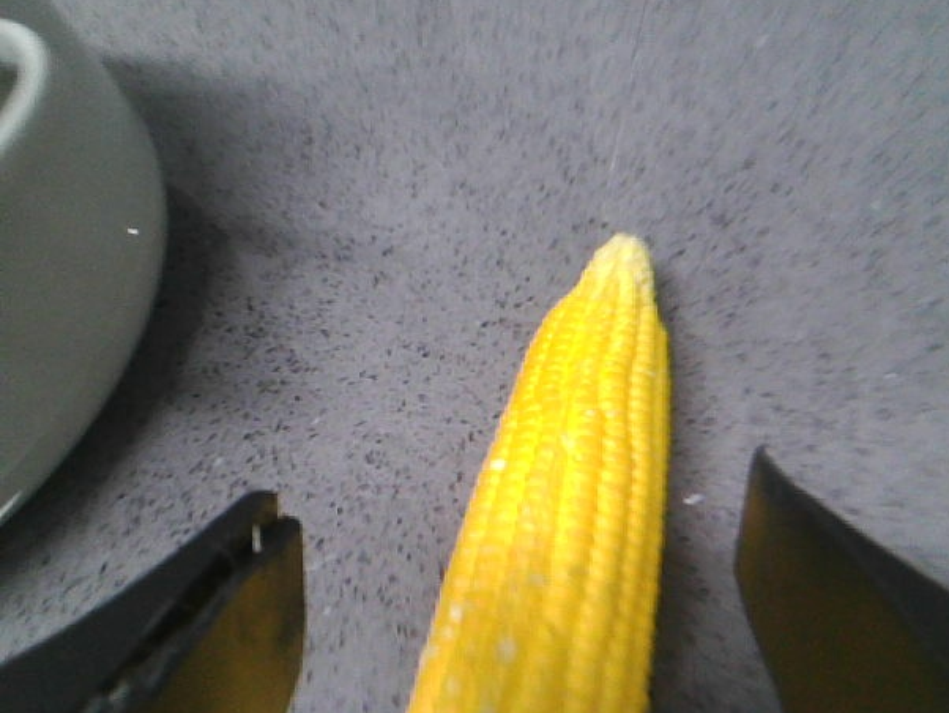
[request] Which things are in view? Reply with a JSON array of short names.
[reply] ["yellow corn", "rounded grey object", "speckled grey surface", "gripper fingers"]
[request] How much reach is still needed along the approach axis to get level with the corn at 558,522?
[reply] 0.054 m.
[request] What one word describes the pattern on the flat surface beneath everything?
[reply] Speckled
[request] Side of the corn at 558,522 with respect to the end effector: left or right?
[reply] Right.
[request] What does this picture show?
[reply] A yellow ear of corn lies on a speckled grey surface between two dark gripper fingers, with part of a rounded grey object at the left edge.
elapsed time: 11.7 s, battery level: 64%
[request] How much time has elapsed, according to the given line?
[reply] 11.7 s
